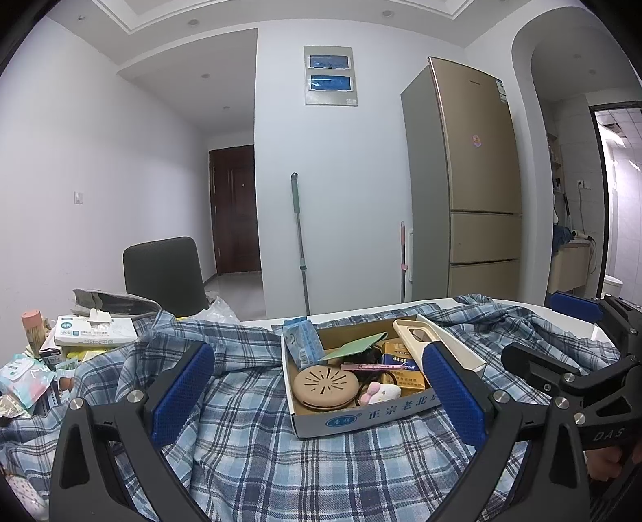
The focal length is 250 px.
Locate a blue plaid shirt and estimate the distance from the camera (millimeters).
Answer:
(246, 435), 208 millimeters

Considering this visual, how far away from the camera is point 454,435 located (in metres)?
0.183

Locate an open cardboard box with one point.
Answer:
(360, 419)

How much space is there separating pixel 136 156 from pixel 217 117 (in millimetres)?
1621

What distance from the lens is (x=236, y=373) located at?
0.308 metres

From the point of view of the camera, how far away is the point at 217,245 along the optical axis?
13.037ft

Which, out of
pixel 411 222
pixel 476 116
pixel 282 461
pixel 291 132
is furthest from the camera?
pixel 411 222

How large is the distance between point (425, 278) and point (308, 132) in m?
1.092

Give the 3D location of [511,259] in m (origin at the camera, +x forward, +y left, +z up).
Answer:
(1.064, -1.025, 0.016)

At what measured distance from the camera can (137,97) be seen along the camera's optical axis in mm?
1501

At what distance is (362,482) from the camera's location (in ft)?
0.496

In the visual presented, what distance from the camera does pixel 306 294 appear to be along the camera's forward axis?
1.500m

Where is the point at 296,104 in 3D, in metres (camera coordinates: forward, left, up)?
(1.311, 0.148, 0.955)

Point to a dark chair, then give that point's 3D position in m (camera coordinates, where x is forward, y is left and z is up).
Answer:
[165,276], at (0.889, 0.642, -0.060)

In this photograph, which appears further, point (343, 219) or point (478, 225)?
point (343, 219)

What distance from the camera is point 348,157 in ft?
4.584

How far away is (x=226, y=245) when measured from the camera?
398.3 centimetres

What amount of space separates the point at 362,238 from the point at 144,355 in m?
1.352

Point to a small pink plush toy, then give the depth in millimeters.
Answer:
(381, 393), 233 millimeters

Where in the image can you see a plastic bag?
[220,311]

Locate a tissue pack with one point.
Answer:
(96, 331)

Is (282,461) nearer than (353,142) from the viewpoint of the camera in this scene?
Yes

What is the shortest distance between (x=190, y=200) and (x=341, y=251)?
2610 mm
